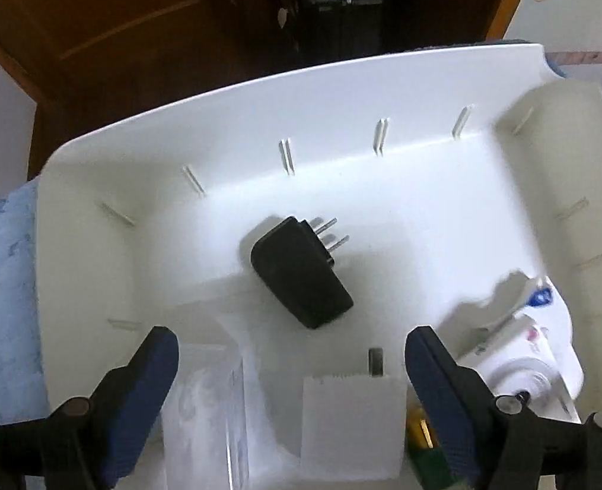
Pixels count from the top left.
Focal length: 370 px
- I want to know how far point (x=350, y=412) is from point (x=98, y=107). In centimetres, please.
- About 125.7 centimetres.
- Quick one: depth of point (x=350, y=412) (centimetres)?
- About 16.3 centimetres from the camera.
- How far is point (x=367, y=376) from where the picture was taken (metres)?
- It's 0.169 metres away.
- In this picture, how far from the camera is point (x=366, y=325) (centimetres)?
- Estimated at 20.3 centimetres.
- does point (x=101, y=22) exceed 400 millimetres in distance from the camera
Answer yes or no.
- yes
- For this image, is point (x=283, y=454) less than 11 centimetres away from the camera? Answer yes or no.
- no
